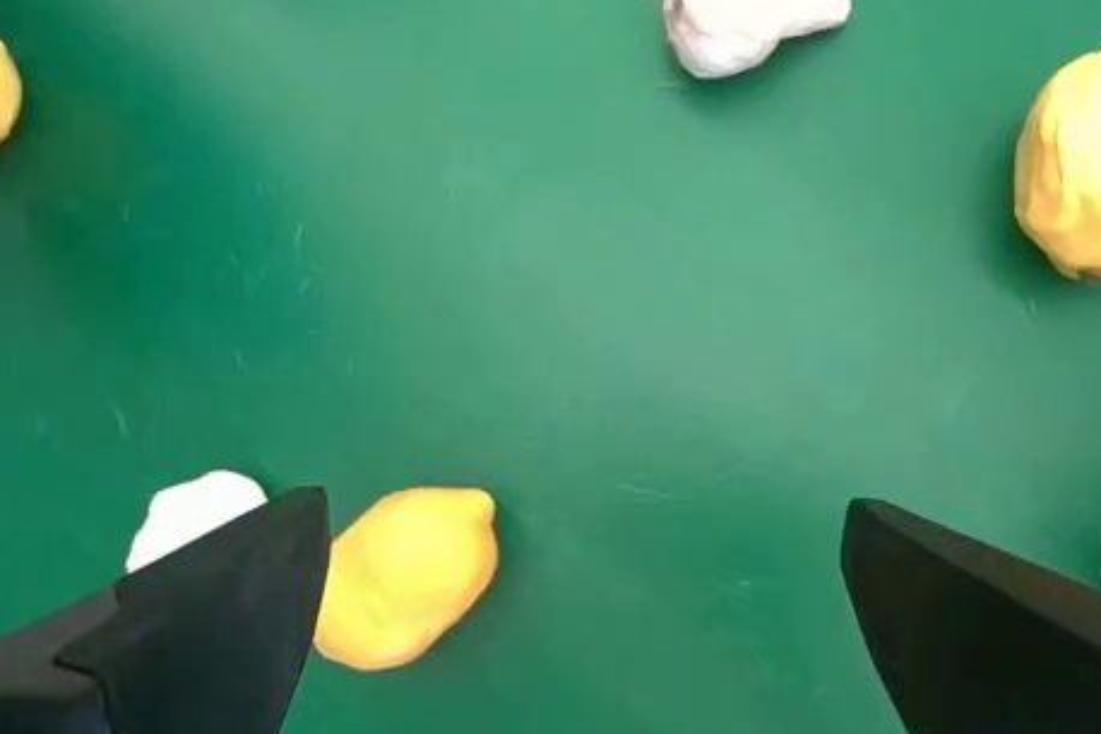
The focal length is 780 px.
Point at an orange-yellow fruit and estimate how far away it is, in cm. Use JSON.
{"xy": [414, 554], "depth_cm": 25.1}
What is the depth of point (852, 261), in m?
0.269
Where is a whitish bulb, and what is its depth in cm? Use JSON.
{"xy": [746, 1], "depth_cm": 24.8}
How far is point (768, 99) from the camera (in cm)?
28.0
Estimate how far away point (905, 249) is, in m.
0.265
